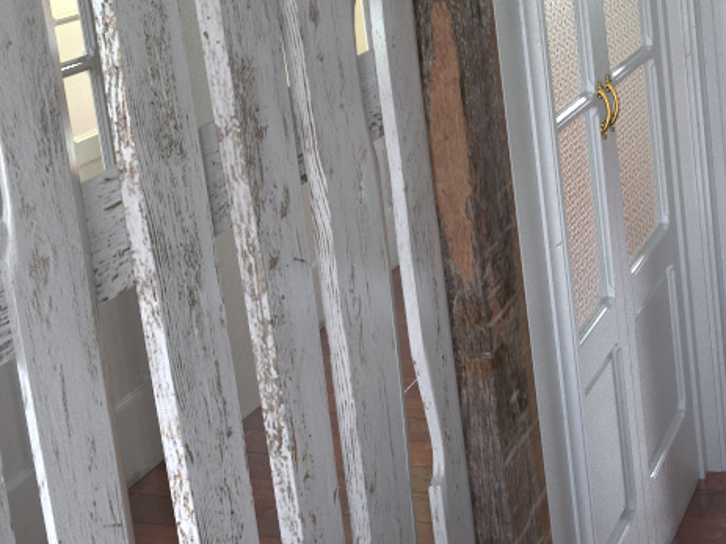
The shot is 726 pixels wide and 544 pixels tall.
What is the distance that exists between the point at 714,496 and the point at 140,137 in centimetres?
250

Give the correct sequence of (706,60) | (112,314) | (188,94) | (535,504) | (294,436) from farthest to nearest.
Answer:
1. (112,314)
2. (706,60)
3. (535,504)
4. (294,436)
5. (188,94)

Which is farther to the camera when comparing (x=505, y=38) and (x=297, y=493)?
(x=505, y=38)

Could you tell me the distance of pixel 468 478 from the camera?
2137 mm

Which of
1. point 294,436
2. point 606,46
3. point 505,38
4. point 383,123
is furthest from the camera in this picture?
point 606,46

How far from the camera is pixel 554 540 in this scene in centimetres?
237

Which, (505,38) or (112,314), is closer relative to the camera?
(505,38)

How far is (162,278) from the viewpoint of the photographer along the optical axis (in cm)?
138

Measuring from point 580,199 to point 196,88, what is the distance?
165 centimetres

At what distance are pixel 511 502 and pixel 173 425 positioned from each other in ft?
2.93

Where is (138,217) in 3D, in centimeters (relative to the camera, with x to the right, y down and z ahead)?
(-22, -5, 135)

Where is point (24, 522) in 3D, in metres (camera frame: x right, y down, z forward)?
(-0.84, 0.61, 3.57)

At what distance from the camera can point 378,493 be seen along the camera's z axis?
6.07 ft

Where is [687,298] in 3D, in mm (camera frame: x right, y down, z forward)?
(797, 63, 3443)

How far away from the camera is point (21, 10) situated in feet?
3.85

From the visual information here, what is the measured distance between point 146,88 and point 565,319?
1.20 meters

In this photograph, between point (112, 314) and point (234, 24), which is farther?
point (112, 314)

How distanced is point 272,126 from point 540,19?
0.80 meters

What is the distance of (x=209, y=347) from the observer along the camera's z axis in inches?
57.7

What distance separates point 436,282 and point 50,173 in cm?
89

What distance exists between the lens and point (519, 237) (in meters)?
2.21

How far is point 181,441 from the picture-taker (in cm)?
142

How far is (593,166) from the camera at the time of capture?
2796 mm
